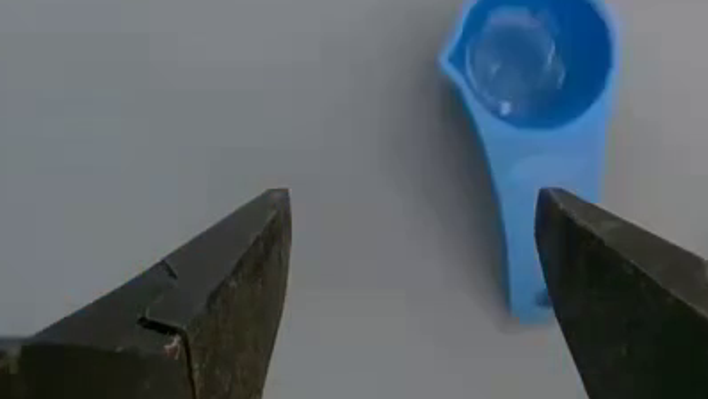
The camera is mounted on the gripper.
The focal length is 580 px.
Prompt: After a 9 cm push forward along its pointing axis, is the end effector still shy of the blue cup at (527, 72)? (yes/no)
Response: Yes.

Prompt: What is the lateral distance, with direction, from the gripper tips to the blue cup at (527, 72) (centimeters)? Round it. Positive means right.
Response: +5

